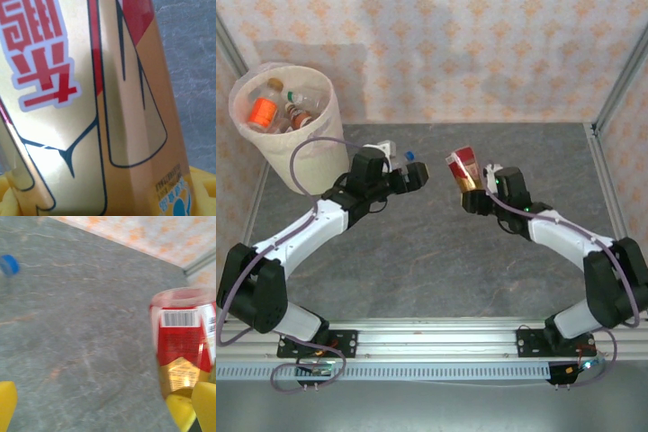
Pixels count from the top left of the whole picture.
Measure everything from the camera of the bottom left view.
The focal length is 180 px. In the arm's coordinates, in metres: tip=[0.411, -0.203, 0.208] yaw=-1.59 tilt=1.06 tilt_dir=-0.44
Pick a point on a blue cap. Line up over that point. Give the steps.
Blue cap: pixel (9, 264)
Going straight down, the gripper lands at: (21, 403)
Error right in the picture ≈ -0.061 m
Error up in the picture ≈ 0.180 m
Picture right, in the arm's axes = (cos(yaw), sin(yaw)) = (cos(-1.59), sin(-1.59)) = (-0.019, -1.000)
Picture up, in the arm's axes = (-sin(yaw), cos(yaw)) = (1.000, -0.019)
Move = error right × picture right + error up × picture up = -0.061 × (-0.019, -1.000) + 0.180 × (1.000, -0.019) = (0.181, 0.058) m
New position = tip + move = (0.411, -0.203) + (0.181, 0.058) = (0.592, -0.145) m
Length of the move = √(0.181² + 0.058²) = 0.190 m
Lined up already (within 0.02 m)? 0.190 ≥ 0.02, so no
